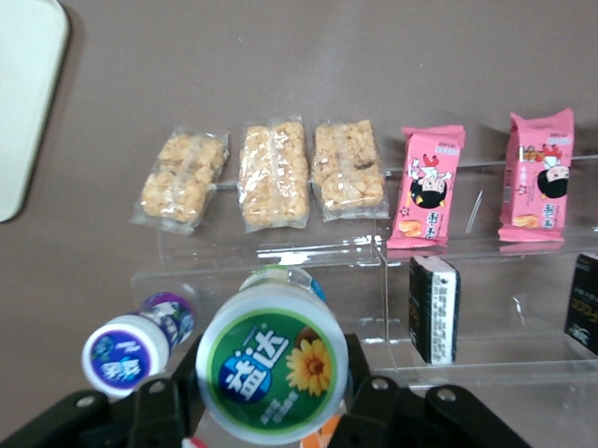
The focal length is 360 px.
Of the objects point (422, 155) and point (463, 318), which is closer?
point (422, 155)

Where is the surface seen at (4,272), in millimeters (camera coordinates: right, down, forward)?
(-357, 57, 426)

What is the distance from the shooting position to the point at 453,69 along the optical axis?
15.10 inches

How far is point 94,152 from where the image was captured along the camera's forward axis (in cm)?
40.9

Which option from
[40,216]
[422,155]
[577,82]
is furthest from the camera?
[40,216]

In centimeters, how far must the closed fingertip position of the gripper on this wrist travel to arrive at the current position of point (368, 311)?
26.6

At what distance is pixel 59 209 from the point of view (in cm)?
41.6

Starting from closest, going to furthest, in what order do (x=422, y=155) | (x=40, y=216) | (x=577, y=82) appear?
1. (x=422, y=155)
2. (x=577, y=82)
3. (x=40, y=216)

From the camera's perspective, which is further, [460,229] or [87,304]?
[87,304]

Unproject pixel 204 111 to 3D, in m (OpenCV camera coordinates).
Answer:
(-0.110, -0.126, 0.399)

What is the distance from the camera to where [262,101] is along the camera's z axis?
0.396m

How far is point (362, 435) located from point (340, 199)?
0.278 metres

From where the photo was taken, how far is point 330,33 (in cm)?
38.5

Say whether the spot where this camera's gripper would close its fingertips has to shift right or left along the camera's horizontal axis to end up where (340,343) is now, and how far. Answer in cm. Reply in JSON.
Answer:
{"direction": "right", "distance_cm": 2.3}

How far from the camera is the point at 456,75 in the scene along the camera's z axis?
15.12 inches

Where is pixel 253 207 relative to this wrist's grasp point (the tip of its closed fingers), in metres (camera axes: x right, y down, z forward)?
(-0.040, -0.070, 0.206)

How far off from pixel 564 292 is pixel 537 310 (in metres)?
0.035

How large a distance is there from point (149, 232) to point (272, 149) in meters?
0.175

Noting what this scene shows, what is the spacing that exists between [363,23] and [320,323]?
1.191 ft

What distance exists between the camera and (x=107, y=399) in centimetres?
10.7

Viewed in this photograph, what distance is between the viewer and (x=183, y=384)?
112 mm

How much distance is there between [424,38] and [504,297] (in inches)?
11.71

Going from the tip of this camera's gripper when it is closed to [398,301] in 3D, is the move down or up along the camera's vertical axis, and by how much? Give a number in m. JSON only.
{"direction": "down", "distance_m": 0.033}

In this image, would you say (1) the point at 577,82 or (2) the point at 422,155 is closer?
(2) the point at 422,155

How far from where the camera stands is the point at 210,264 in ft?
1.350

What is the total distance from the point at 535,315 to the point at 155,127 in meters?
0.478

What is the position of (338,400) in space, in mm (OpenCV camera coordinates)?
(13, 63, 127)
